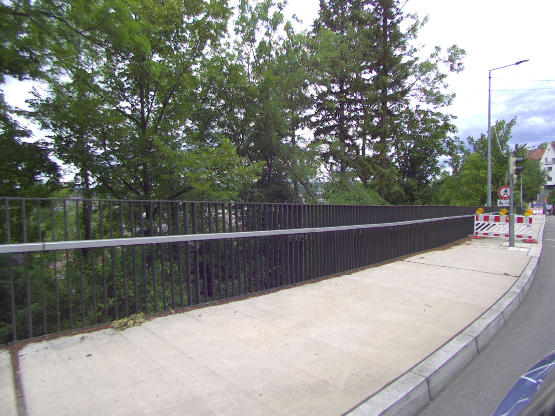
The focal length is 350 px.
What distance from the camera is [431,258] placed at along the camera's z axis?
898cm

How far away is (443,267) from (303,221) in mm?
3744

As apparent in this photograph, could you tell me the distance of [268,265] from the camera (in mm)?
22241

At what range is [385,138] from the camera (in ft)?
55.9

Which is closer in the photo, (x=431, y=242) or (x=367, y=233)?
(x=367, y=233)

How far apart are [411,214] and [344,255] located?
3.68 meters

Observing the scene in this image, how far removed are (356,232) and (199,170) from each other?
3.83 m

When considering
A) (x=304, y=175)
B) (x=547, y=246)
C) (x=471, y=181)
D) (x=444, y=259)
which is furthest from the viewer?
(x=471, y=181)

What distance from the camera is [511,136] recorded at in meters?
33.0

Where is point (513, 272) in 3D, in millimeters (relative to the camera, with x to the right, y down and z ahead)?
(4760, 1250, 7418)

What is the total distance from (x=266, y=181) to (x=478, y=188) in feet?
77.2

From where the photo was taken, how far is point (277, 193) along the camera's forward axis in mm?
16551

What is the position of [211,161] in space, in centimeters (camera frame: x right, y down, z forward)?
(-168, -113, 873)

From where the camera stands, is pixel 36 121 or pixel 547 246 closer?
pixel 36 121

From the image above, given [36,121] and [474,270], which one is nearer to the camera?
[474,270]

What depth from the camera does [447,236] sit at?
1306 centimetres

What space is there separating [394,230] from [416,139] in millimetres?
13801

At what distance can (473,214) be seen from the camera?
666 inches

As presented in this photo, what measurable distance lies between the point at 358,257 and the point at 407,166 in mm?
13742

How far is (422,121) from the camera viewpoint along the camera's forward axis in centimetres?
2001

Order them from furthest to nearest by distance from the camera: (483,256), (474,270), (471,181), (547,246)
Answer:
(471,181), (547,246), (483,256), (474,270)

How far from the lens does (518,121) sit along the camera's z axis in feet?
105

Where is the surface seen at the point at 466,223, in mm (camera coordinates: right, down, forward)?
(8324, 673, 16018)
